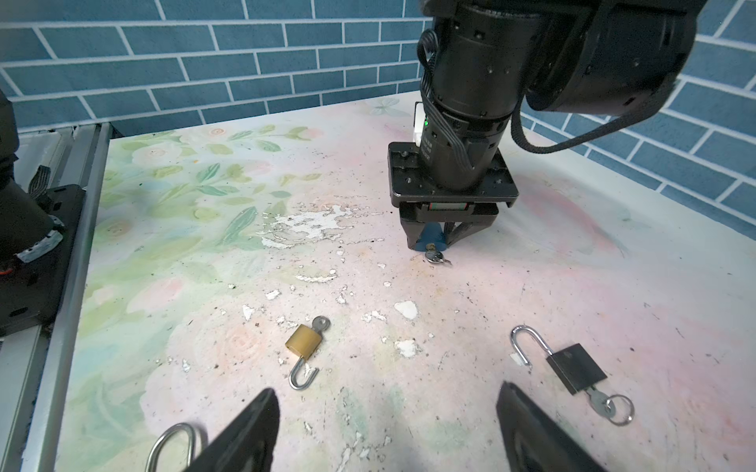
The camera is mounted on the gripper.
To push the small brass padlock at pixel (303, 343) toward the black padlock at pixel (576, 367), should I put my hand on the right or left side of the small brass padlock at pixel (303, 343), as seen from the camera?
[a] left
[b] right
a
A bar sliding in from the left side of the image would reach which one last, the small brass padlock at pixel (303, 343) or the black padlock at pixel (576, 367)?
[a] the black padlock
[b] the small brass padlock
a
